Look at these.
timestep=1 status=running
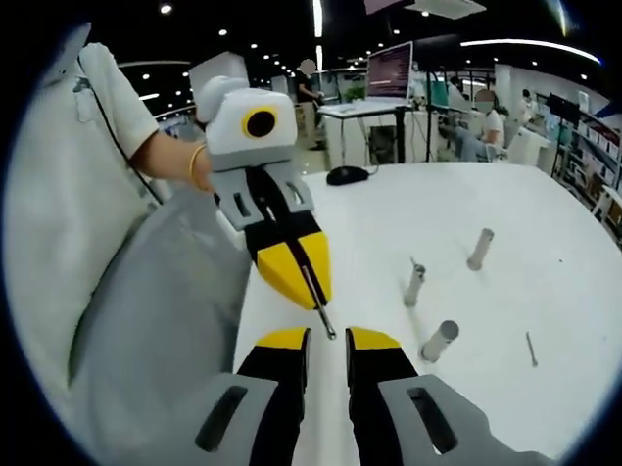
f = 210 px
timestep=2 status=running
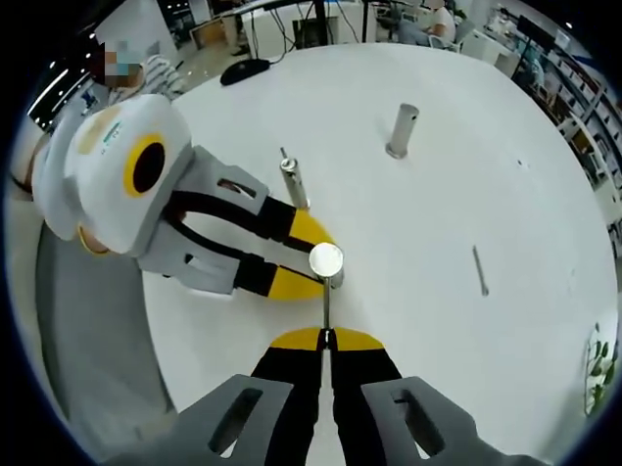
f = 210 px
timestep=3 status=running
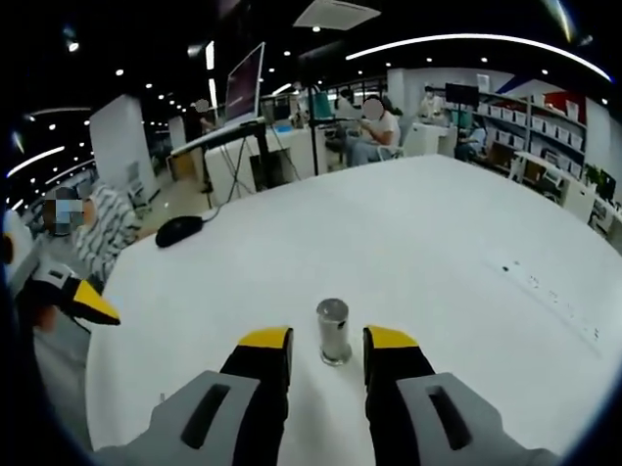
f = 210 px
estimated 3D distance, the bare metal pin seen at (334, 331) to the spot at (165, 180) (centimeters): 555.3
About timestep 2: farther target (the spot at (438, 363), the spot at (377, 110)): spot at (377, 110)
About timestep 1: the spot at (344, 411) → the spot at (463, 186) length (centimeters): 54.1
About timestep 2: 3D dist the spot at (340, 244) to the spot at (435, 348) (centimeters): 13.1
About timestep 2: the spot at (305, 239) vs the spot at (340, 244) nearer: spot at (305, 239)
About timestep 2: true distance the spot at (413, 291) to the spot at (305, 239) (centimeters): 10.7
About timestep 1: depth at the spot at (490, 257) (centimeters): 23.9
